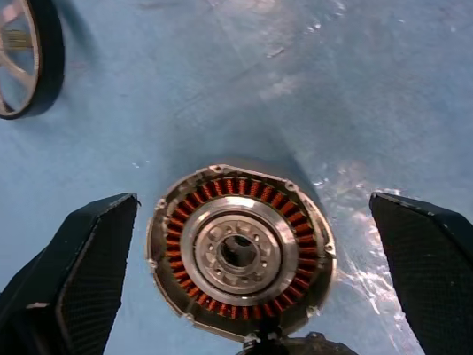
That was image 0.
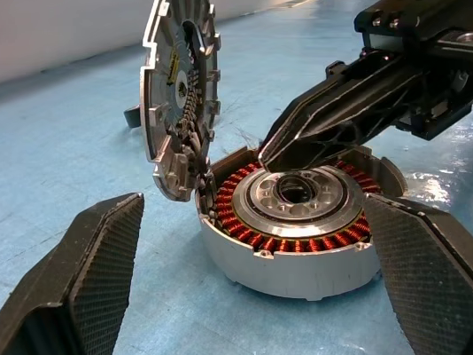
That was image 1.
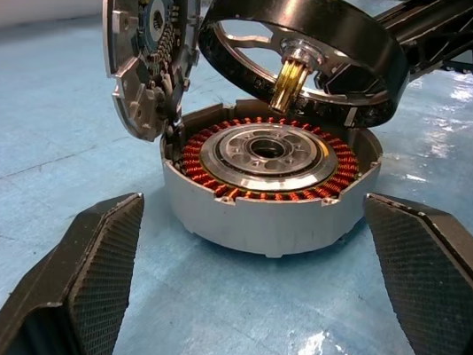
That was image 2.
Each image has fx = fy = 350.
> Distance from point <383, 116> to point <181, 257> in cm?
10.5 centimeters.
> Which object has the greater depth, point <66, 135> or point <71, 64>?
Point <71, 64>.
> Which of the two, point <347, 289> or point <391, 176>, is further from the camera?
Point <391, 176>.
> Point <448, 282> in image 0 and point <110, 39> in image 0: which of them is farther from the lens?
Point <110, 39> in image 0.
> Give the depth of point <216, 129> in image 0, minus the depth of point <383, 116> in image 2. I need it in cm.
3.4 centimeters.
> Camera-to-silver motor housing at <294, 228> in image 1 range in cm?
14.3 centimeters.
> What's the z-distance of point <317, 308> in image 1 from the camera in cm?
14.0 centimeters.
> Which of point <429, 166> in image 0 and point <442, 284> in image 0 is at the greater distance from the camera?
Point <429, 166> in image 0.
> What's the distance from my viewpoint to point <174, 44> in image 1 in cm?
12.6 centimeters.
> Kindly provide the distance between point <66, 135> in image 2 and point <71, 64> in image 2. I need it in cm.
16.9 centimeters.
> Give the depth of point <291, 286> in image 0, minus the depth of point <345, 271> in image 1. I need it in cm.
4.2 centimeters.
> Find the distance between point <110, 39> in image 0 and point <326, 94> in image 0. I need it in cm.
11.7 centimeters.
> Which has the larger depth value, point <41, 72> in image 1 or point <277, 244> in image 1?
Point <41, 72> in image 1.
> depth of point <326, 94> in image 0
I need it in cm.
16.9 centimeters.
